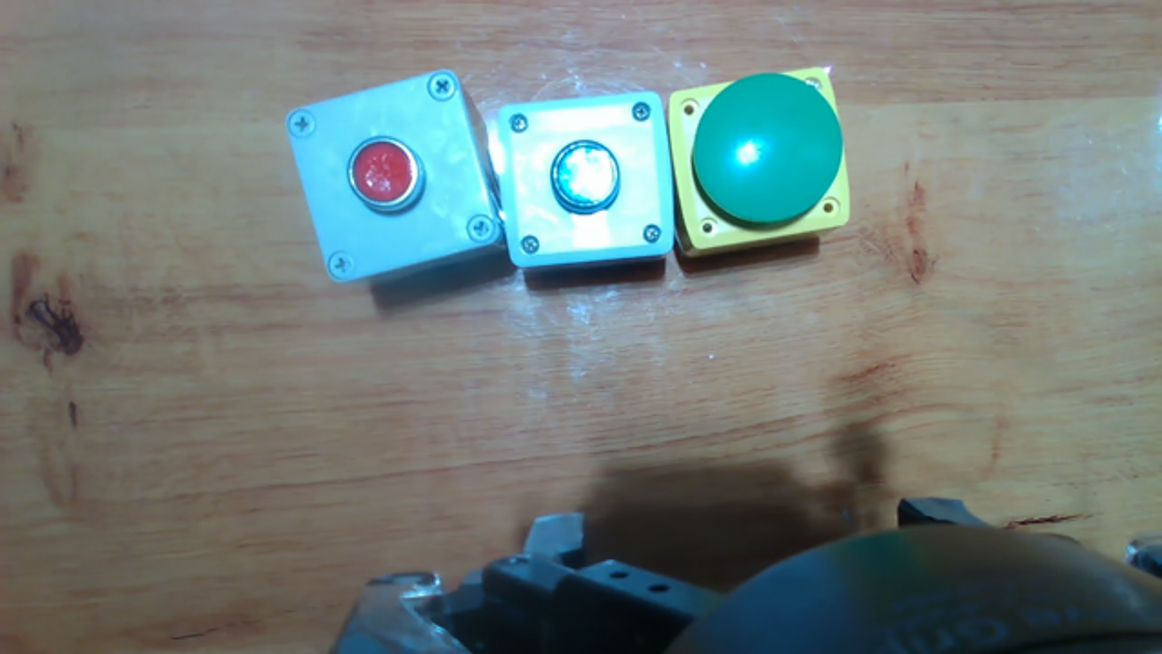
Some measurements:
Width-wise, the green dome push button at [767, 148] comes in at 59 mm.
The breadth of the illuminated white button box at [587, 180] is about 73 mm.
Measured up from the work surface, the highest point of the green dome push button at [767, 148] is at 88 mm.
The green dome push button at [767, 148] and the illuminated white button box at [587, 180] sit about 75 mm from each other.
